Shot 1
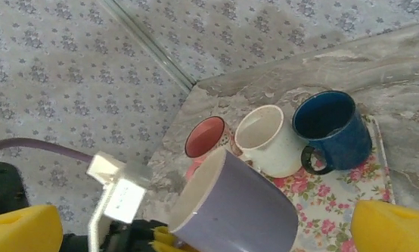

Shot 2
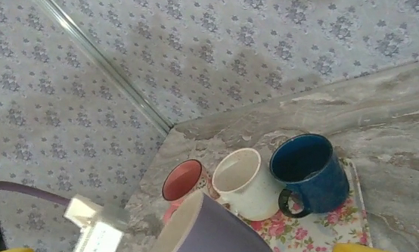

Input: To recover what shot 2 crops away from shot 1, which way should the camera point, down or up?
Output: down
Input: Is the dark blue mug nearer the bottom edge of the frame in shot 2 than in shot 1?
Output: yes
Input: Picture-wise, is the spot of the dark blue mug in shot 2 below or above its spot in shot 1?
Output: below
